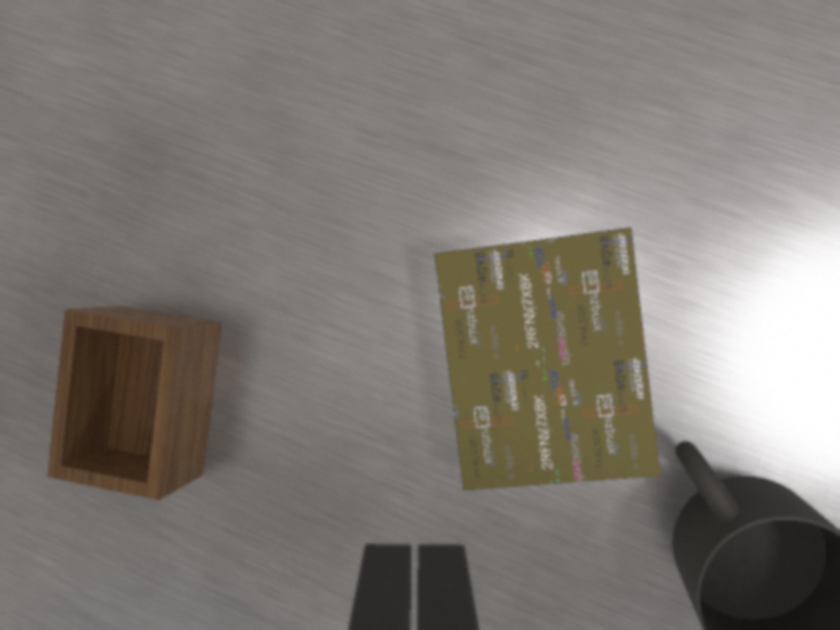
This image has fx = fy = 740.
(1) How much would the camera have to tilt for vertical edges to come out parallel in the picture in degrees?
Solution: 80
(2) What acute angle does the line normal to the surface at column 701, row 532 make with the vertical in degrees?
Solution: 90
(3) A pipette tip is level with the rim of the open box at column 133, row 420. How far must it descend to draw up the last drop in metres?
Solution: 0.042
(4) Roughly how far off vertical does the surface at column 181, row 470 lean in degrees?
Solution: 0
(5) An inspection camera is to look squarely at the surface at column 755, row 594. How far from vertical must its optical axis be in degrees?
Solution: 0
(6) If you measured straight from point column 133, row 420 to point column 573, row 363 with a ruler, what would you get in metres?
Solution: 0.251
